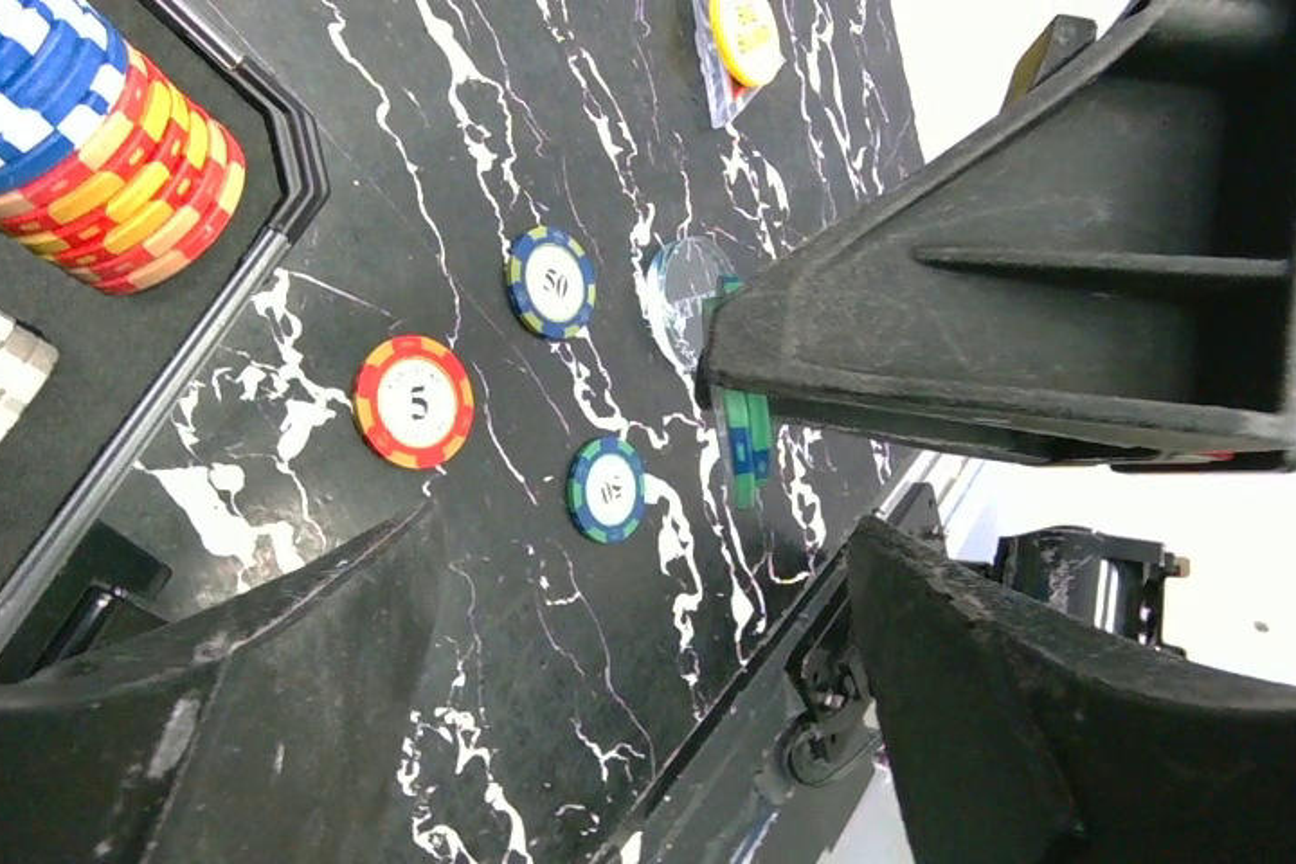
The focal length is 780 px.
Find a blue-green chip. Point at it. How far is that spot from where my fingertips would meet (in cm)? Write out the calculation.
Where the fingertips would meet: at (639, 532), depth ≈ 14.9 cm
Blue-green chip: at (607, 488), depth ≈ 29.5 cm
Forward = object depth - fingertip depth = 29.5 - 14.9 = 14.6 cm
Right of the fingertips ≈ -1.4 cm
Down from the fingertips ≈ 0.1 cm
Total distance = √(forward² + right² + down²) = √(14.6² + (-1.4)² + 0.1²) = 14.7 cm
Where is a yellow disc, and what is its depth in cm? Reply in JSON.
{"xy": [746, 35], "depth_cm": 35.5}
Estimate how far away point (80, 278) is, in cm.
12.9
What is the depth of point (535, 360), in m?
0.272
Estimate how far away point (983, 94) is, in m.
0.561
